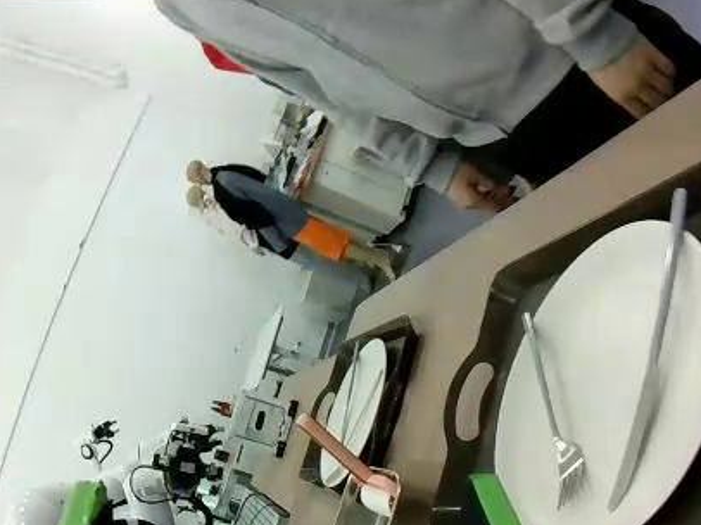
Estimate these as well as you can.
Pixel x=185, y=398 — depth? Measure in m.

4.88 metres

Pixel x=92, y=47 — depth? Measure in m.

4.66 metres

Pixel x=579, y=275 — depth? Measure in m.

0.52 metres

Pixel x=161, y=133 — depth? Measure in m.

5.06 metres

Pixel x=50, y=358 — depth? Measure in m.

4.53 metres

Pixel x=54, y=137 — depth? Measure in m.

4.76 metres

